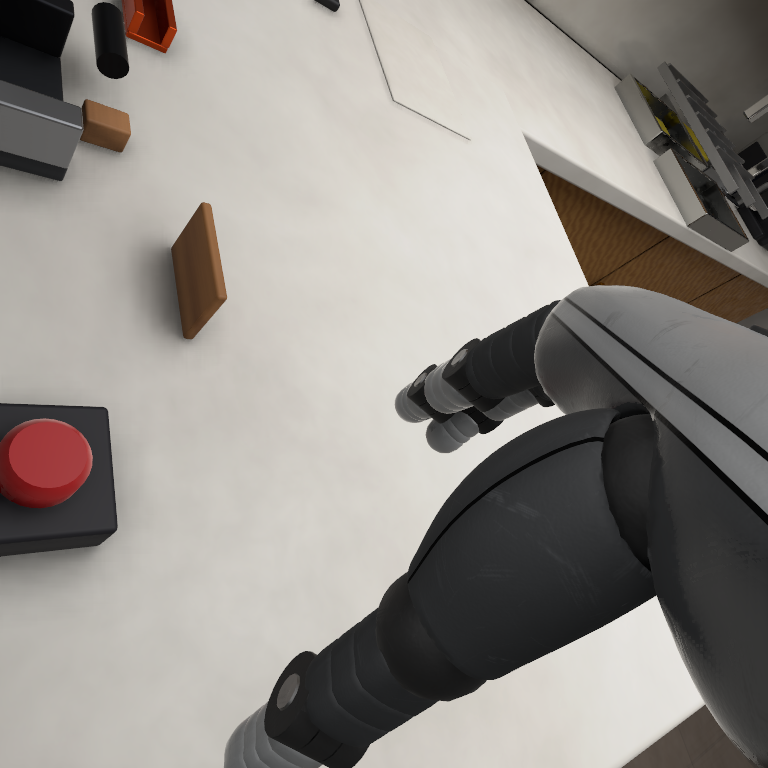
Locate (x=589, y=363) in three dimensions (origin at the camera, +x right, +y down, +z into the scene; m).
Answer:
(0.036, -0.004, 0.103)

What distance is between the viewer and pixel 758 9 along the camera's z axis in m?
2.159

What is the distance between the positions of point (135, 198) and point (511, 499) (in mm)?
577

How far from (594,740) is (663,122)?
2.437 metres

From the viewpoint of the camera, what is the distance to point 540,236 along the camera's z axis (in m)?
1.142

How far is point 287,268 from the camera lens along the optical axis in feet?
2.156

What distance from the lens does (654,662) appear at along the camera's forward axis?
2.525ft

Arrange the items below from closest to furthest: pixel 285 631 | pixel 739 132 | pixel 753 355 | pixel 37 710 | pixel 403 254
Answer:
pixel 753 355 < pixel 37 710 < pixel 285 631 < pixel 403 254 < pixel 739 132

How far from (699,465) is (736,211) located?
312.0 centimetres

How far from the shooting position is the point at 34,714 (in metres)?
0.352

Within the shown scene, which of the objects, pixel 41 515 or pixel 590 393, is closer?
pixel 590 393

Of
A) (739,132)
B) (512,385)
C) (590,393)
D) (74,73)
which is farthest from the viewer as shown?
(739,132)

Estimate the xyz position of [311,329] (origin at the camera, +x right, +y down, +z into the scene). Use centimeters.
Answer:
(-7.8, -5.8, 63.9)

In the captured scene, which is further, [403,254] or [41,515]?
[403,254]

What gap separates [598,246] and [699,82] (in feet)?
3.135

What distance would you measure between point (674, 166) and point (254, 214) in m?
1.808

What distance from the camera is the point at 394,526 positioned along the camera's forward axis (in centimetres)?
59.2

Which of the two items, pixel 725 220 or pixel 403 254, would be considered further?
pixel 725 220

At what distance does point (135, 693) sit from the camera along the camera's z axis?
0.389 metres

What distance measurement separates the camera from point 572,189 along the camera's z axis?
1.768 meters

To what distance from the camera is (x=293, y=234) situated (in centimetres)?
68.8

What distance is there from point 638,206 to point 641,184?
10.0 centimetres

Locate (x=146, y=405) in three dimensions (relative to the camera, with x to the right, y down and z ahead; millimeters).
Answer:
(-192, 17, 482)
